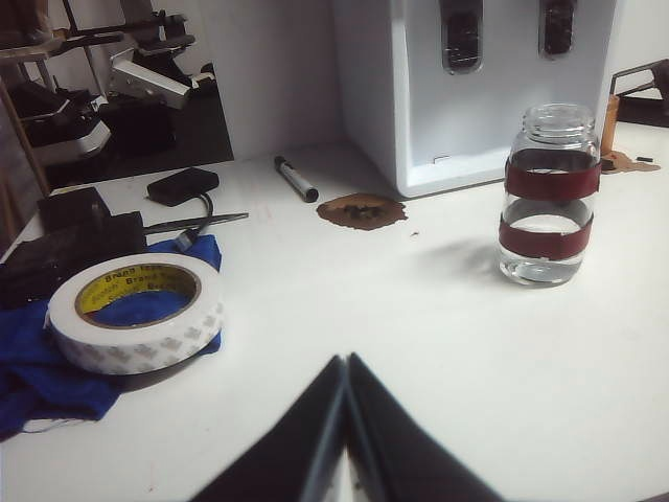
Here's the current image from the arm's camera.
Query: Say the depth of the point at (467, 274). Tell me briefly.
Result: Around 0.406 metres.
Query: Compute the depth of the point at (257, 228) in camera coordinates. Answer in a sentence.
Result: It's 0.518 metres away.
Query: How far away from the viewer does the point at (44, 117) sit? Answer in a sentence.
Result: That's 2.512 metres.
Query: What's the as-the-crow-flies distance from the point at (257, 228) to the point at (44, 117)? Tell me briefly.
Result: Looks like 2.577 metres.
